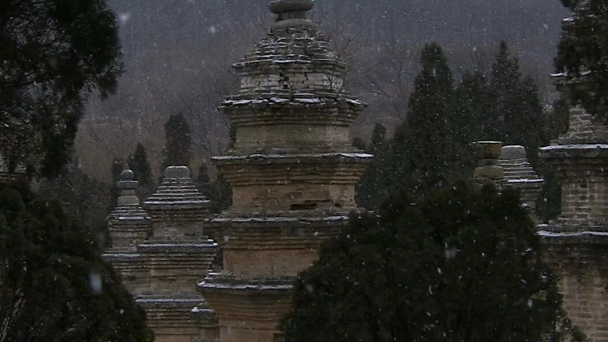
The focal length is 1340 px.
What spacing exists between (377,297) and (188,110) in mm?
65893

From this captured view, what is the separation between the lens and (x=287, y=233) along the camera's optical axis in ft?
61.4

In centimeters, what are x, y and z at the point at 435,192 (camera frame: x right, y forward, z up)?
(128, 1304, -21)

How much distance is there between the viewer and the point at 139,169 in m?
59.6

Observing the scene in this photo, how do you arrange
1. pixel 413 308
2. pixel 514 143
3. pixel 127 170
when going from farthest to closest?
pixel 514 143 > pixel 127 170 > pixel 413 308

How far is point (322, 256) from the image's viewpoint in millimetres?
13132

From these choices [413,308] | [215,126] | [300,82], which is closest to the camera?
[413,308]

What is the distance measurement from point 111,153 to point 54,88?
66.7 m

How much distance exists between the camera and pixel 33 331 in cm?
1246

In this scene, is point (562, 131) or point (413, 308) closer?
point (413, 308)

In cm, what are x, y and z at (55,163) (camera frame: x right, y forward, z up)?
(-257, 1402, 8)

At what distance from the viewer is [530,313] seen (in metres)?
12.7

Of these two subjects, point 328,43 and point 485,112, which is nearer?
point 328,43

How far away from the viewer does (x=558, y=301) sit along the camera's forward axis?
42.2 ft

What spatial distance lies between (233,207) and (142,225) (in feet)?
51.3

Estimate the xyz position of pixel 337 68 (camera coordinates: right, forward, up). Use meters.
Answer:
(0.49, 19.56, 1.49)

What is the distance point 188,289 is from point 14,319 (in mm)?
16281

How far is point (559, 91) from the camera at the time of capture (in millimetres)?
18668

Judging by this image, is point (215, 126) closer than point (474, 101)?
No

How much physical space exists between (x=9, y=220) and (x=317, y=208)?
6793 millimetres

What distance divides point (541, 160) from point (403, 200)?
21.0 feet

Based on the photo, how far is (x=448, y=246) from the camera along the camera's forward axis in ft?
41.5

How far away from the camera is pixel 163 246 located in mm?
28906
